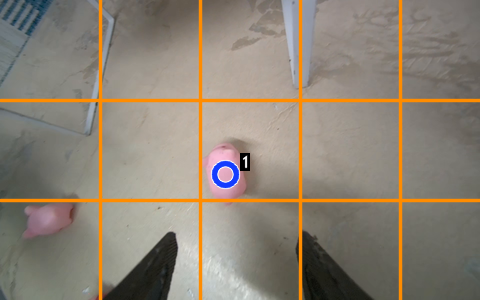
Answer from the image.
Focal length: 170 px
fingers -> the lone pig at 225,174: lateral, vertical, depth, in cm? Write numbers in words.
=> left: one centimetre, then up: one centimetre, then forward: five centimetres
